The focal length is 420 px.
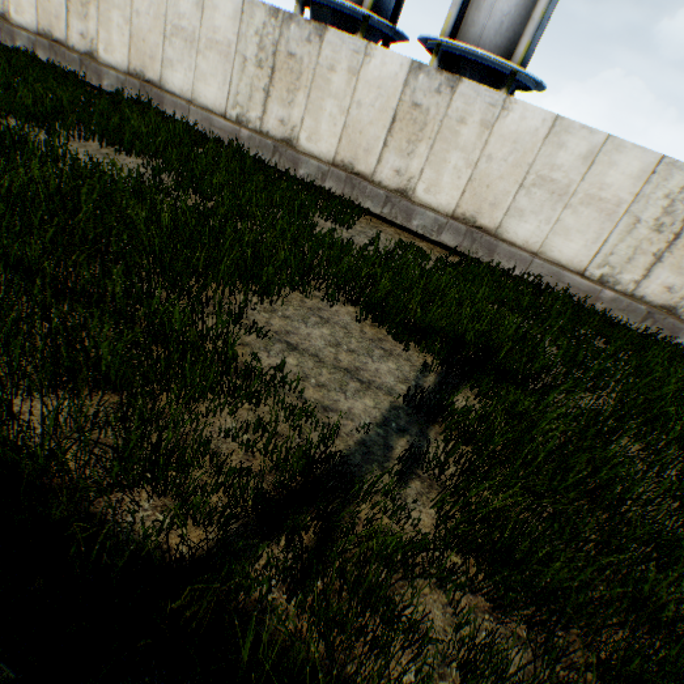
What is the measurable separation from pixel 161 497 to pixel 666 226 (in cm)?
1183

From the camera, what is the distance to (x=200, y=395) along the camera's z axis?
3.75 metres

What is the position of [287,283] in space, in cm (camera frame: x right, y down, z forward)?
(-84, -88, 635)

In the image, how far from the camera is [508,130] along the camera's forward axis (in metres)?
10.3

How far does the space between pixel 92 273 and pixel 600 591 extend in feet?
18.3

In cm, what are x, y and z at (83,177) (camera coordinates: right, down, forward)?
(-373, -236, 608)

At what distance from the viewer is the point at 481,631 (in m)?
2.84

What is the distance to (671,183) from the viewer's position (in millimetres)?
9581

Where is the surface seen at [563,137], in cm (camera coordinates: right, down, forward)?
(513, -473, 999)

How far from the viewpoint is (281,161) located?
41.2ft

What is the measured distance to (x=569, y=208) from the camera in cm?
1044

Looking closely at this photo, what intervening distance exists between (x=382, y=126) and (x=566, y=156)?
4586mm

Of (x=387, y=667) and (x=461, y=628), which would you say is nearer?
(x=387, y=667)

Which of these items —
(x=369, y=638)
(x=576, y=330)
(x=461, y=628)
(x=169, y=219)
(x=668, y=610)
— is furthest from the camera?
(x=576, y=330)

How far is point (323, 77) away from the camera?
11.4 m

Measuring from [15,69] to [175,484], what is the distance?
14673 millimetres

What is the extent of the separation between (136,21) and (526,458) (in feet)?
51.4

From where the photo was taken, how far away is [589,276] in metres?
10.8

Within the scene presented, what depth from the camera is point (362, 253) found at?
846cm

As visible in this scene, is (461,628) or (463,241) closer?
(461,628)

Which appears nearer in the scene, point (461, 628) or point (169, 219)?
point (461, 628)

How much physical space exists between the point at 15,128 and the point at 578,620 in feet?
31.2

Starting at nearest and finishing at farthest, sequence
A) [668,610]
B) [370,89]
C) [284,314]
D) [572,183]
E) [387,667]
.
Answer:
[387,667], [668,610], [284,314], [572,183], [370,89]
